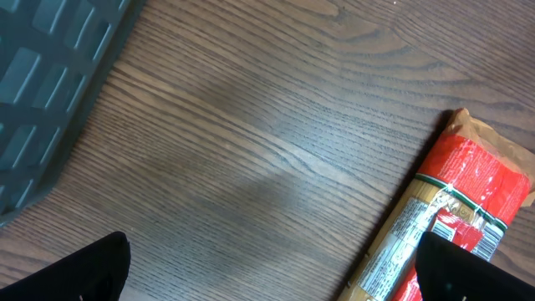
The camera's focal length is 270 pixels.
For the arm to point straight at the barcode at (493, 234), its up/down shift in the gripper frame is 7.6 cm down.
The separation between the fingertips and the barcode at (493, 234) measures 20.9 cm.
